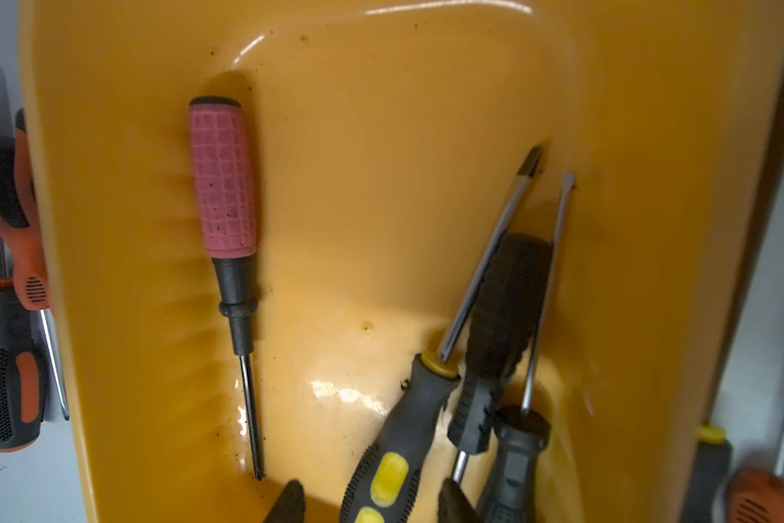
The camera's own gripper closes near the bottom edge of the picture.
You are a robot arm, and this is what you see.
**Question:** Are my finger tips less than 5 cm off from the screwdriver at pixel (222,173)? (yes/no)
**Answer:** no

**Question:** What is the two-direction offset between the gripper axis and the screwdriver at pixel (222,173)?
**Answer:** left: 5.3 cm, up: 6.5 cm

